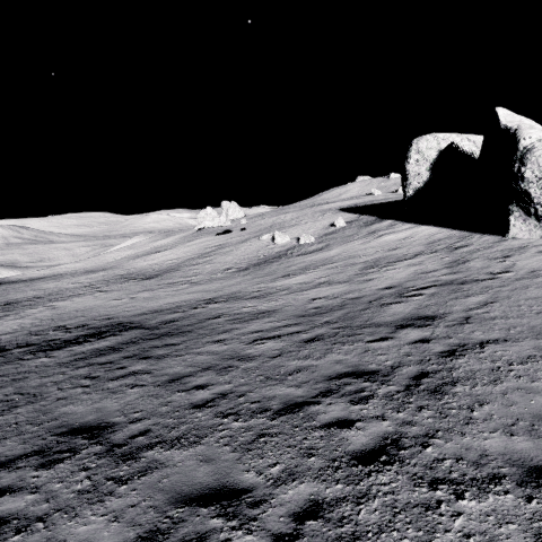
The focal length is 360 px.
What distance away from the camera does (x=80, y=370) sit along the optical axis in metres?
12.5

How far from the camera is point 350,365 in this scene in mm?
8722

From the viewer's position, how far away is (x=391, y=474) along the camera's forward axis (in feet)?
16.2

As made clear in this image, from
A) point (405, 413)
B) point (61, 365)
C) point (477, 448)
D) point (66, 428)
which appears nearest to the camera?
point (477, 448)

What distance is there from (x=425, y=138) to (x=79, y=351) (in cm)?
2851

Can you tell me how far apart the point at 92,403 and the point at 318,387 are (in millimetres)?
5766

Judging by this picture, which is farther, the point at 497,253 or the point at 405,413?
the point at 497,253

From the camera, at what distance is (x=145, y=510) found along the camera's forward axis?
16.9ft

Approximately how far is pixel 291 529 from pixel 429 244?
20827 mm

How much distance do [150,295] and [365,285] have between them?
18224 millimetres

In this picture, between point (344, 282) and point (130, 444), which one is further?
point (344, 282)

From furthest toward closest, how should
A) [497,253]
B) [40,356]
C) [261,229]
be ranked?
[261,229]
[497,253]
[40,356]

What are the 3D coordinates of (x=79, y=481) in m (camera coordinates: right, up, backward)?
(-3.09, -3.44, -6.17)

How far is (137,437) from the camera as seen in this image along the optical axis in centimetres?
725

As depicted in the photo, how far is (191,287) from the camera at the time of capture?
94.4 ft

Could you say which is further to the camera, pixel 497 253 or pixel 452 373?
pixel 497 253

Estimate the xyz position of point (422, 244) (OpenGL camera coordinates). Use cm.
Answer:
(983, 170, -2258)

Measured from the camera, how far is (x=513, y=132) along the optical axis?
61.9 feet

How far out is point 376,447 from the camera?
5552 mm

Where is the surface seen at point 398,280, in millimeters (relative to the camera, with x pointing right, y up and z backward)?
(5969, -455, -16460)

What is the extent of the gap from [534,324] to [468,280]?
5.22m

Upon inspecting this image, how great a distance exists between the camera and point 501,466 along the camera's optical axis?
4685 millimetres

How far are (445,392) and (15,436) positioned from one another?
914cm
